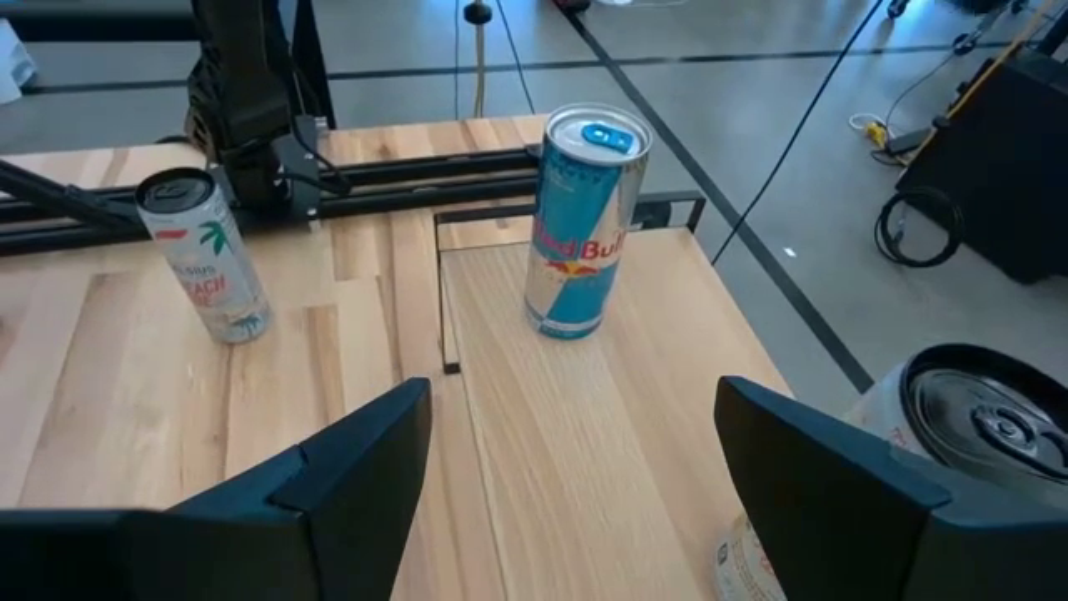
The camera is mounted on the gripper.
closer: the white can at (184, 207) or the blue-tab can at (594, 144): the blue-tab can
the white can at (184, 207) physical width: 5.5 centimeters
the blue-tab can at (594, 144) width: 4.8 centimeters
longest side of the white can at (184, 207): 15.6 centimeters
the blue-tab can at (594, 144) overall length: 13.8 centimeters
